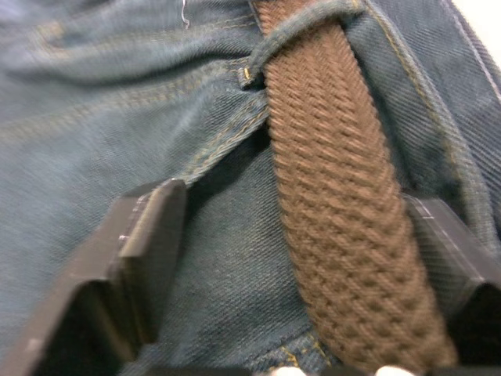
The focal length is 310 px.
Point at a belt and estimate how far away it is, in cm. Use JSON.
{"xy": [337, 204], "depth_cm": 7.2}
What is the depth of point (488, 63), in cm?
9.7
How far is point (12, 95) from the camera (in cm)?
15.1
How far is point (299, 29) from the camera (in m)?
0.10
